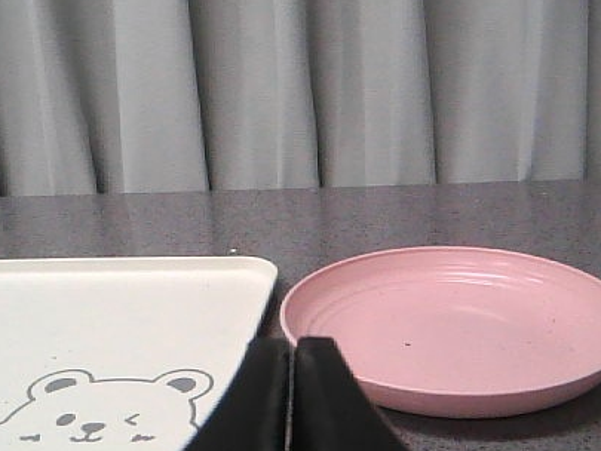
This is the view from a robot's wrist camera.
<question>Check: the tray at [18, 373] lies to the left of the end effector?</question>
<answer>Yes</answer>
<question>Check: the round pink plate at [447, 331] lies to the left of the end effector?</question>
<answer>No</answer>
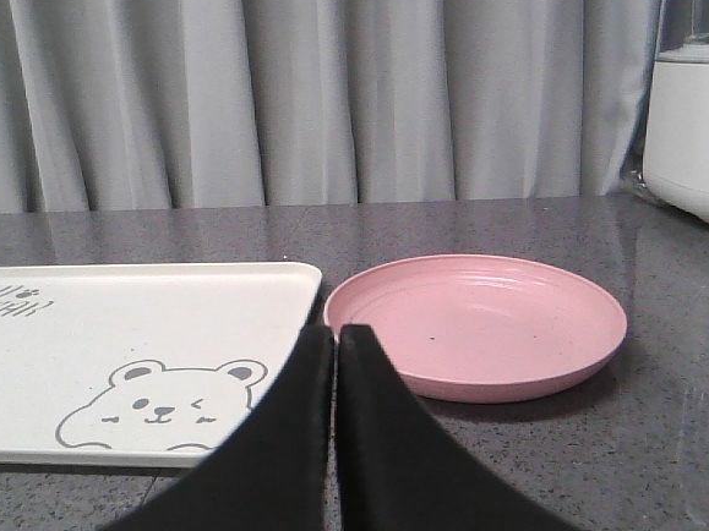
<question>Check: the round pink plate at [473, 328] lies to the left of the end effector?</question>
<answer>No</answer>
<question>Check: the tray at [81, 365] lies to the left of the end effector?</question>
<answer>Yes</answer>
